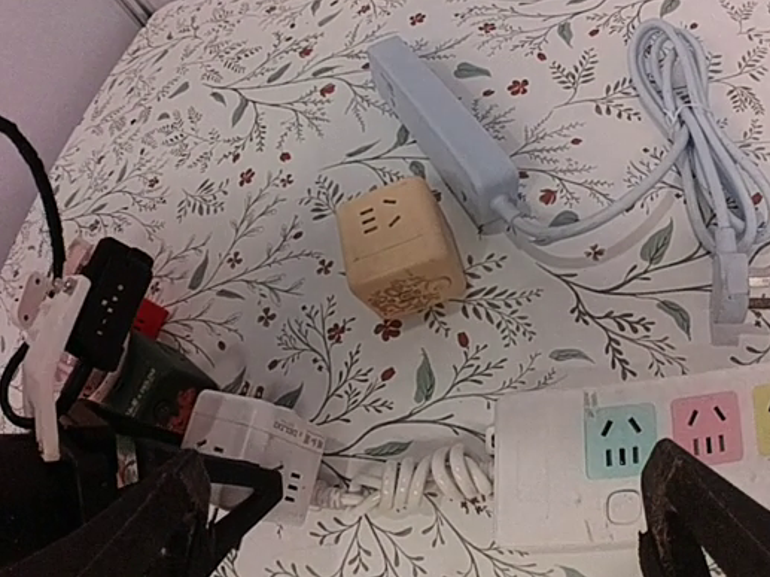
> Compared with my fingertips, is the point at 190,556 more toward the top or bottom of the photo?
Bottom
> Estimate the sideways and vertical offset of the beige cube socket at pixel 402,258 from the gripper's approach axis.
Left: 0.9 centimetres / down: 4.0 centimetres
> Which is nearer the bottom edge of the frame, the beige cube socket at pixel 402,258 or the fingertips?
The fingertips
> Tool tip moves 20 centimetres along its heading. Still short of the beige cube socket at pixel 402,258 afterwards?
No
